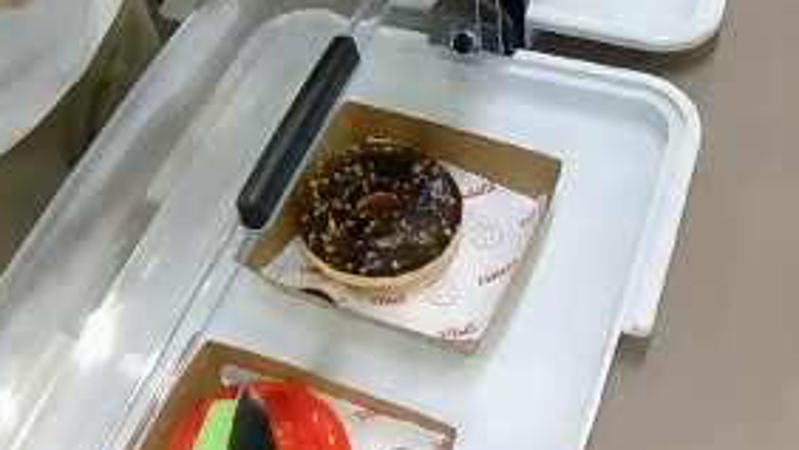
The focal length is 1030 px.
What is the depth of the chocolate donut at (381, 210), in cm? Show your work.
Real span ≈ 8.9 cm
Edge pixels: (298, 215), (460, 215)
Span in the image = 460 − 298 = 162 px
Distance = focal length × real span / span in the image = 1030 × 8.9 / 162 = 56.6 cm
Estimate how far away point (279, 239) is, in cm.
56.2
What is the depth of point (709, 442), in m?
0.492
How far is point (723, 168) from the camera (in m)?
0.613
